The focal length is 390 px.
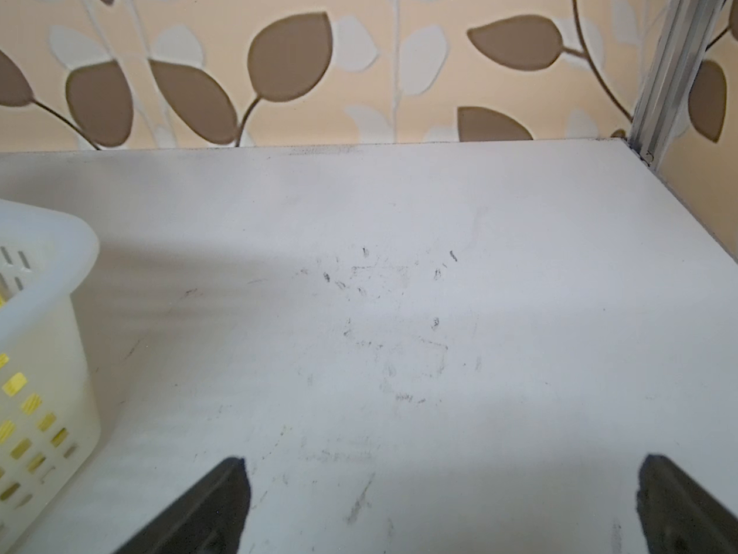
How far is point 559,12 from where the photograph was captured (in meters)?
0.392

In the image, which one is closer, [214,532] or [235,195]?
[214,532]

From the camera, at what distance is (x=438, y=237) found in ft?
1.086

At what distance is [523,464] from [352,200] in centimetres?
26.9

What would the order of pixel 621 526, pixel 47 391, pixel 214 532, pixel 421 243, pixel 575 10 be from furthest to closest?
pixel 575 10
pixel 421 243
pixel 47 391
pixel 621 526
pixel 214 532

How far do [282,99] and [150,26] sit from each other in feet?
0.462

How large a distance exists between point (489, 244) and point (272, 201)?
0.213 metres

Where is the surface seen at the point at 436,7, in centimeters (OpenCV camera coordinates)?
(7.3, -26.8, 40.2)

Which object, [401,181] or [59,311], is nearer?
[59,311]

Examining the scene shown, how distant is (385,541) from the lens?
0.588 ft

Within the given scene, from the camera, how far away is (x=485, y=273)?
0.965 feet

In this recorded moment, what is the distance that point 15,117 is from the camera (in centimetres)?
52.1

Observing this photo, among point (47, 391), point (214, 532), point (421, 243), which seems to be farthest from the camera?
point (421, 243)

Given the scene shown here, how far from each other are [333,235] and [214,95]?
25.0cm

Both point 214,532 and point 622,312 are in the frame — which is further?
point 622,312

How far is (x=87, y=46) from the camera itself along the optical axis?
0.468 metres

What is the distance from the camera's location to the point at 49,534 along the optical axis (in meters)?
0.208

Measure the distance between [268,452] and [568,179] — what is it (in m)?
0.359

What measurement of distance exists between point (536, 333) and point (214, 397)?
0.654 ft

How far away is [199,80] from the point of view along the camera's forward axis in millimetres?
470

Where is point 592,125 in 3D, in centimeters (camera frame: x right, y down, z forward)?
(28.8, -18.2, 45.9)

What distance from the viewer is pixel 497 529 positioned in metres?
0.174

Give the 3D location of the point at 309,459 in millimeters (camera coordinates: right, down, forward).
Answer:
(-28, 85, 211)
